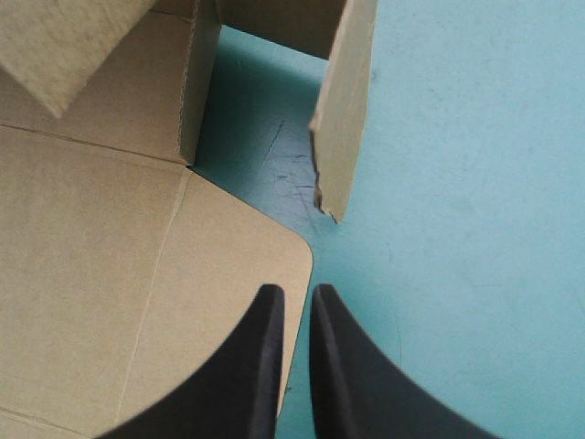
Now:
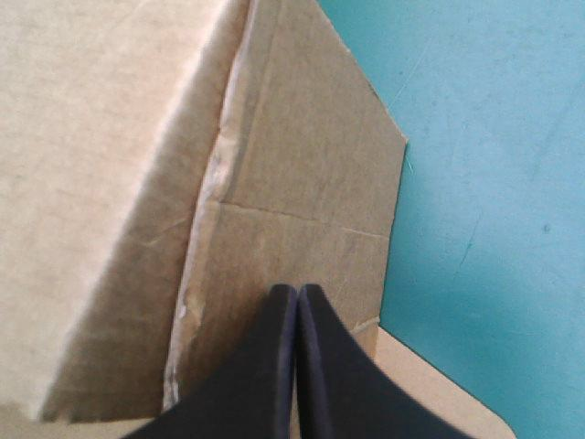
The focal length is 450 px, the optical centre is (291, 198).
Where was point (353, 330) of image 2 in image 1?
[179, 167]
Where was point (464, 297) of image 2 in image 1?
[273, 164]
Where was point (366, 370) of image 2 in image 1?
on the gripper
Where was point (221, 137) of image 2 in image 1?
out of view
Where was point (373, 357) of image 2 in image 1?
[201, 214]
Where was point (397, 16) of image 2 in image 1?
out of view
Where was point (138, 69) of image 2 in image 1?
out of view
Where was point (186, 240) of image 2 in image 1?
out of view
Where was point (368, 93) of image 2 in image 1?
out of view
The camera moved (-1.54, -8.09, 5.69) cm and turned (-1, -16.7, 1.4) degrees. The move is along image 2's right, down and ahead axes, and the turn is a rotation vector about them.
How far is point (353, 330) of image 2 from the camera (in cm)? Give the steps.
Same point in image 1: (179, 167)
Lens distortion: small
Without the rotation = (179, 167) rotated by (1, 16.7, -1.4) degrees = (312, 161)
Shift in y = 161 − 330 = -169 px
Pixels from centre = 161 − 198 = -37 px
Depth = (focal length × move down − pixels from centre × move ahead) / shift = (450 × (-8.09) − (-37) × 5.69) / (-169) = (-3640.5 − (-210.53)) / (-169) = -3429.97 / (-169) = 20.3 cm
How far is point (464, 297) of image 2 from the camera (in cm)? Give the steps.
Same point in image 1: (273, 164)
Lens distortion: small
Without the rotation = (273, 164) rotated by (1, 16.7, -1.4) degrees = (406, 154)
Shift in y = 154 − 297 = -143 px
Pixels from centre = 154 − 198 = -44 px
Depth = (focal length × move down − pixels from centre × move ahead) / shift = (450 × (-8.09) − (-44) × 5.69) / (-143) = (-3640.5 − (-250.36)) / (-143) = -3390.14 / (-143) = 23.7 cm
